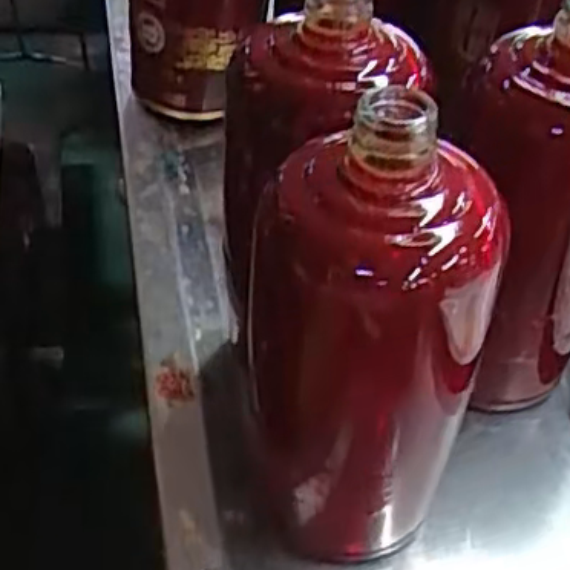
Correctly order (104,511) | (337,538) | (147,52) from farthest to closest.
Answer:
(104,511)
(147,52)
(337,538)

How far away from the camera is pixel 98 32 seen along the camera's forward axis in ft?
7.529

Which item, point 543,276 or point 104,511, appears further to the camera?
point 104,511

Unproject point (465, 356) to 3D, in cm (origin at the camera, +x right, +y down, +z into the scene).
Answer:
(6.1, 2.4, 30.2)

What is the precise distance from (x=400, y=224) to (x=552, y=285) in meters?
0.143

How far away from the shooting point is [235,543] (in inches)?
15.48

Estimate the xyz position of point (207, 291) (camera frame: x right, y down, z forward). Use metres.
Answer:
(-0.042, 0.004, 0.495)

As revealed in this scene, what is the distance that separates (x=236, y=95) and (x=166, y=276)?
5.94 inches

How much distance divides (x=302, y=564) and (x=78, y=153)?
63.07 inches

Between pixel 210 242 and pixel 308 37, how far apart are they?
0.203 meters

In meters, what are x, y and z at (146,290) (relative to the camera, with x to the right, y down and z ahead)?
(-0.075, 0.003, 0.490)

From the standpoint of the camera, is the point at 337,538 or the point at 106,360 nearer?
the point at 337,538

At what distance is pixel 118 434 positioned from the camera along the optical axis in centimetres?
135.9

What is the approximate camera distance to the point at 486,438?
17.01 inches

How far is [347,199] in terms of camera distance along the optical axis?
27.8 centimetres

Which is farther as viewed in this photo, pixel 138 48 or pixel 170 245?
pixel 138 48

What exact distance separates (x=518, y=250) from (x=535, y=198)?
2.7 centimetres

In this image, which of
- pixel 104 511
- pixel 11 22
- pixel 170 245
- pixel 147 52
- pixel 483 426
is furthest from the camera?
pixel 11 22

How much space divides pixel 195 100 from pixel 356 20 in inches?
11.65

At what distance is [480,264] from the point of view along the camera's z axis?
0.936 feet

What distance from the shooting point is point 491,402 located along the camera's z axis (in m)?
0.428

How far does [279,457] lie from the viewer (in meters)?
0.396

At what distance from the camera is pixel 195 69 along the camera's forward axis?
0.597 m
